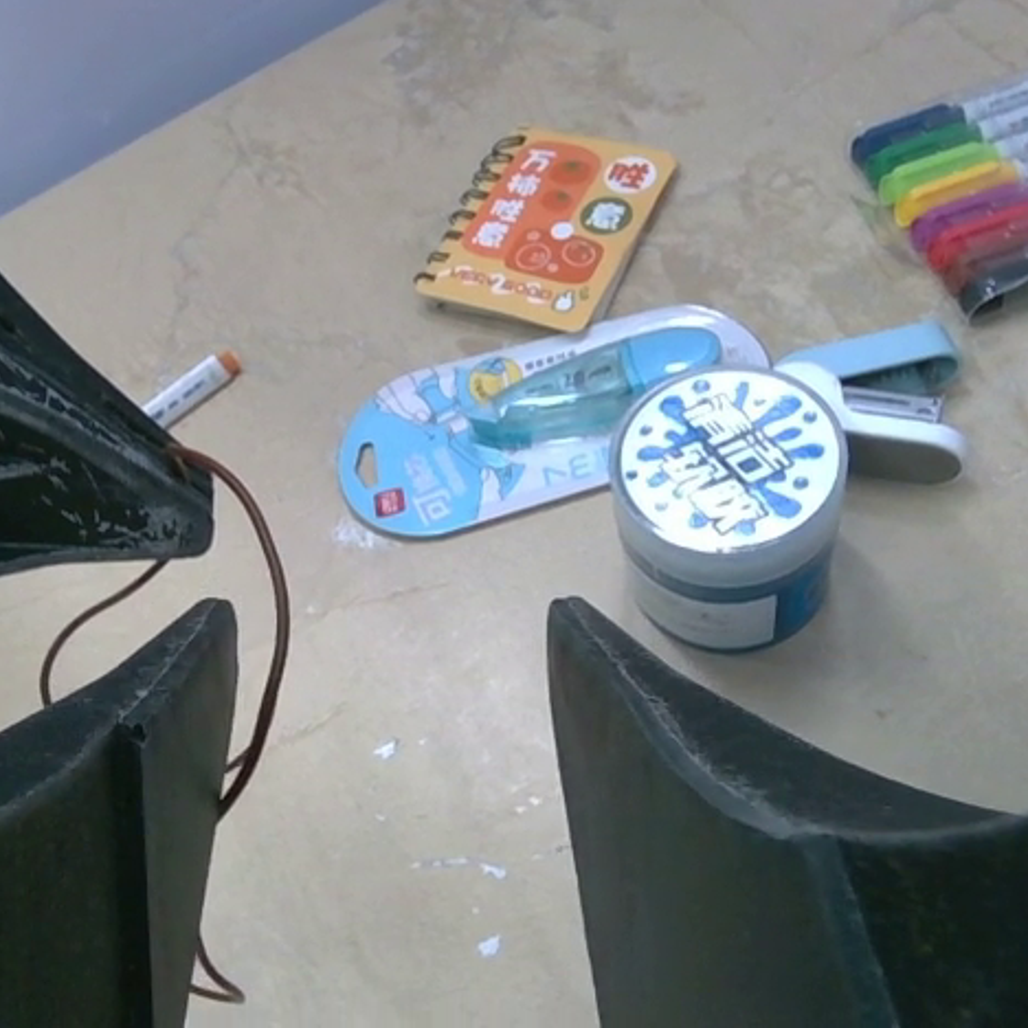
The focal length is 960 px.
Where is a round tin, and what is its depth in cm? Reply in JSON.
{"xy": [728, 455], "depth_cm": 26.6}
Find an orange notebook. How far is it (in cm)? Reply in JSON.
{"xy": [541, 238], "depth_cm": 40.8}
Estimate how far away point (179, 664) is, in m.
0.11
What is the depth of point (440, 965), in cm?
28.8
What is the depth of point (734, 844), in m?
0.07
